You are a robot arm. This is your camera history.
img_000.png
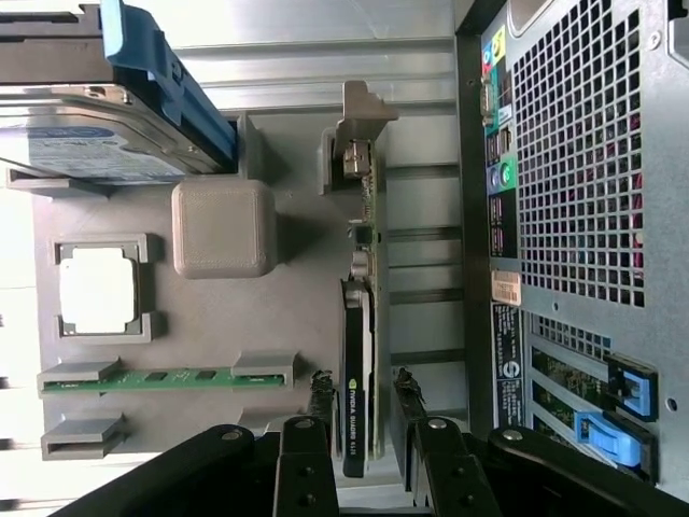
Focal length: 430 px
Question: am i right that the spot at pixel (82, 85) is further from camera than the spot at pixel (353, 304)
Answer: nope

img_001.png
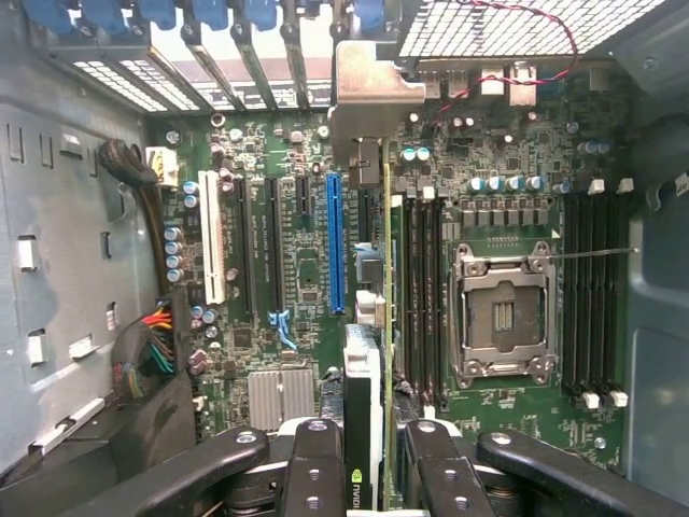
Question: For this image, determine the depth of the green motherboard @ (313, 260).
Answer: 0.290 m

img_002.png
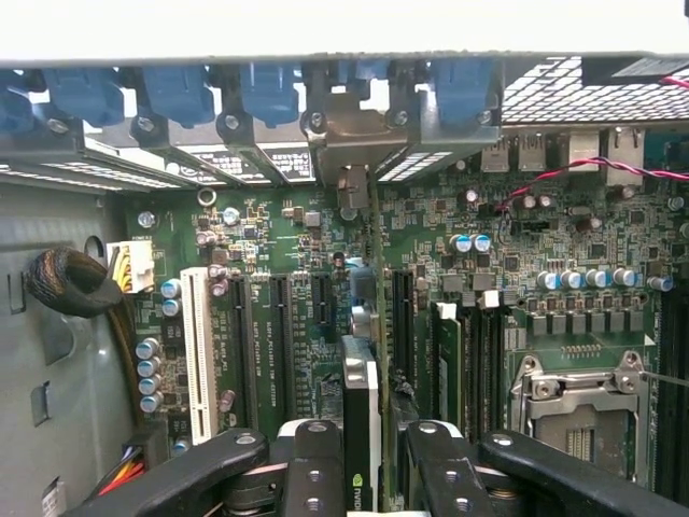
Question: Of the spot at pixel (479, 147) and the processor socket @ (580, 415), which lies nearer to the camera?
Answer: the spot at pixel (479, 147)

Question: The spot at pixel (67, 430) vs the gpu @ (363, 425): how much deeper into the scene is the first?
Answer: 0.035 m

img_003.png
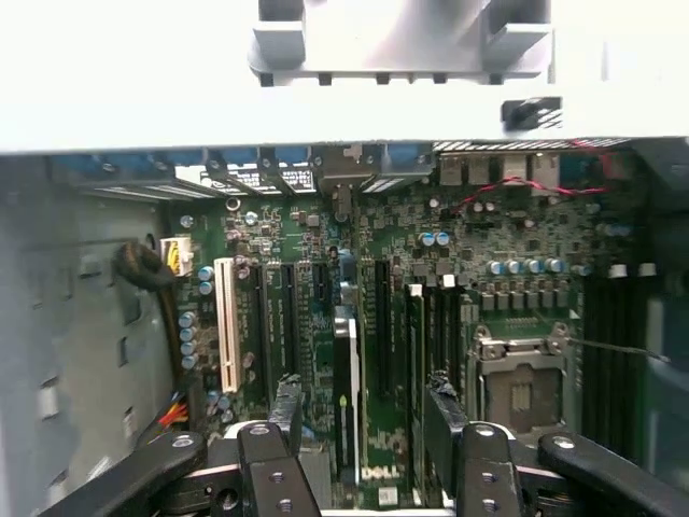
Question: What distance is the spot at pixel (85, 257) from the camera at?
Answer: 0.190 m

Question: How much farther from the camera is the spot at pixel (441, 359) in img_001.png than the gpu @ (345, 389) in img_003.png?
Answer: 0.086 m

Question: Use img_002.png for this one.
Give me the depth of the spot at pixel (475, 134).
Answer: 0.104 m

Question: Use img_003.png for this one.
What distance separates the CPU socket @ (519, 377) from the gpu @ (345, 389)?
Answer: 0.146 m

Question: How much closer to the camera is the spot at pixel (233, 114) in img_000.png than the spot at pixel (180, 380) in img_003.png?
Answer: 0.055 m

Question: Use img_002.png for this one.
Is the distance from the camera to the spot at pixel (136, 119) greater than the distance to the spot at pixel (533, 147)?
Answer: nope

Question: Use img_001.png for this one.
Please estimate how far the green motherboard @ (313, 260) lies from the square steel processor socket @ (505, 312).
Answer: 0.139 m

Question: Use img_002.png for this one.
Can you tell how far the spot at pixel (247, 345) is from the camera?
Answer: 0.214 m

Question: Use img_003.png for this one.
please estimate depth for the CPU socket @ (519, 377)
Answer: 0.291 m

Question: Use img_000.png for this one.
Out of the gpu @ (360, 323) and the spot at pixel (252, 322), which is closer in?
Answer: the gpu @ (360, 323)

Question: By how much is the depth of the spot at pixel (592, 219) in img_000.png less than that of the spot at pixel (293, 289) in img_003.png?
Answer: 0.118 m

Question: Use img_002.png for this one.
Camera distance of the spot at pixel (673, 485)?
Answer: 0.231 m

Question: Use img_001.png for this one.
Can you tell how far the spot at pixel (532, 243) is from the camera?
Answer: 0.294 m

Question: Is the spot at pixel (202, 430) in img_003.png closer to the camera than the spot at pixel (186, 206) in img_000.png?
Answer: nope

